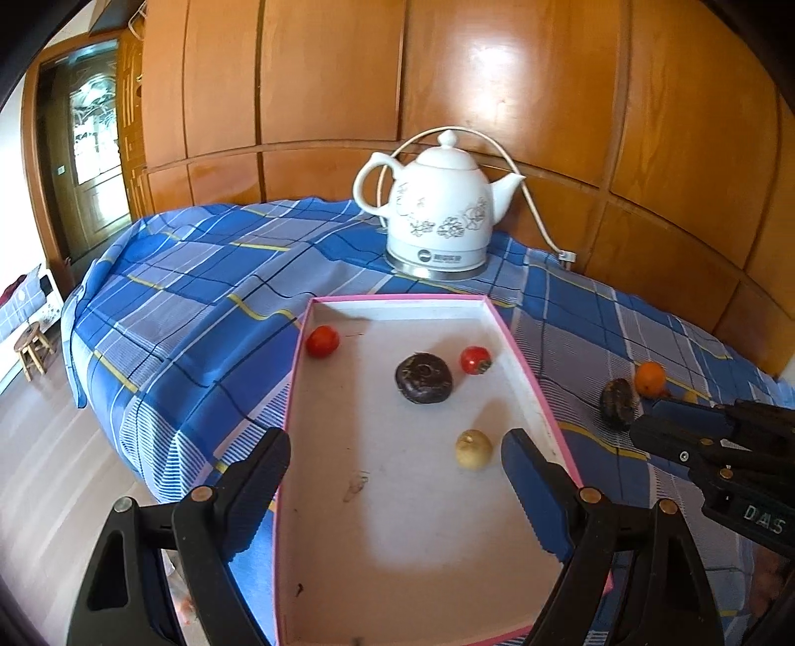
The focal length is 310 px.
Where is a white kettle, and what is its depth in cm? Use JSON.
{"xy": [442, 209], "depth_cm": 34.2}
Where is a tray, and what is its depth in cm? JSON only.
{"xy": [398, 546], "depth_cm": 15.7}
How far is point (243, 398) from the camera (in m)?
0.226
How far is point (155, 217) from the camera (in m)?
0.541
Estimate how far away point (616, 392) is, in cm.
22.1
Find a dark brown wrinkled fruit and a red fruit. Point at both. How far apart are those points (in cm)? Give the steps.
Dark brown wrinkled fruit: pixel (423, 377), depth ~ 23.2 cm
Red fruit: pixel (476, 360), depth ~ 25.5 cm
Difference across the image ~ 4.9 cm
Depth difference = 25.5 - 23.2 = 2.3 cm
Straight-line distance = sqrt(difference across the image**2 + depth difference**2) = sqrt(4.9**2 + 2.3**2) = 5.4 cm
